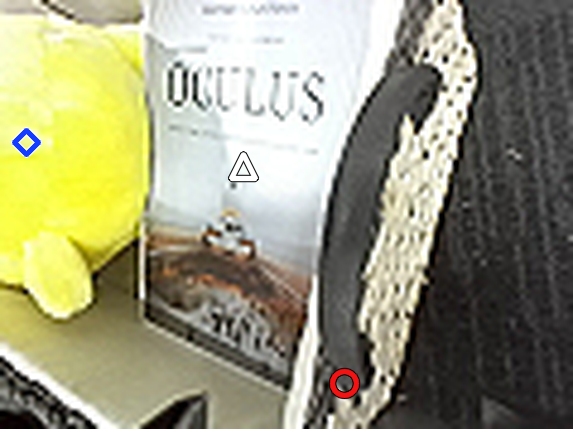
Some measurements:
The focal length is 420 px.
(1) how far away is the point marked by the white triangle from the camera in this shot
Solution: about 268 millimeters
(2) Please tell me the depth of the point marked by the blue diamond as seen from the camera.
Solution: about 245 millimeters
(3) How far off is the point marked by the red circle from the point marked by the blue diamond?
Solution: about 223 millimeters
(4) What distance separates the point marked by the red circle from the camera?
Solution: about 162 millimeters
